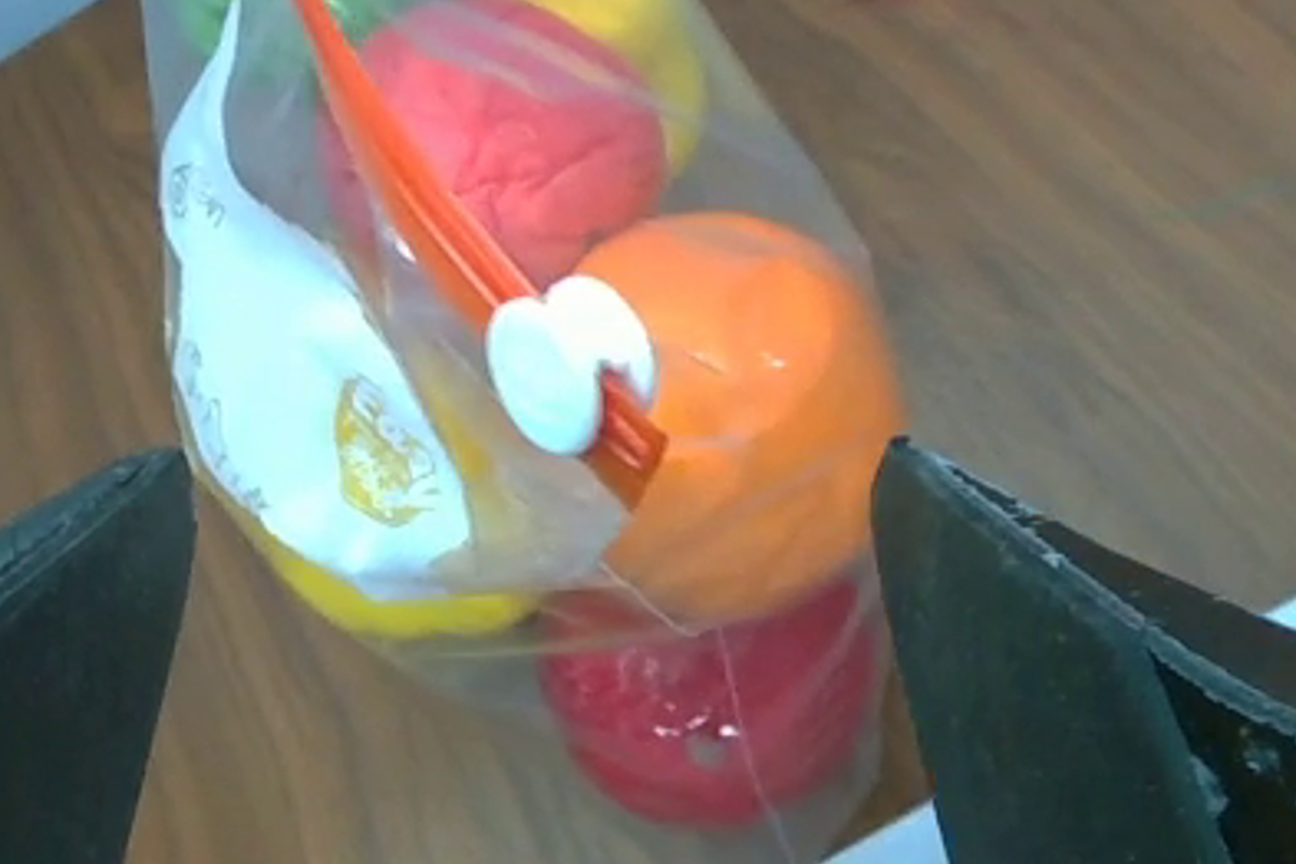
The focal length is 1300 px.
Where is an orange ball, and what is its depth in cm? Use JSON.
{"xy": [783, 397], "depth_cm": 21.0}
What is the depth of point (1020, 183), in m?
0.37
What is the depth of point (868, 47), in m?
0.41
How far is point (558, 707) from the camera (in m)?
0.29
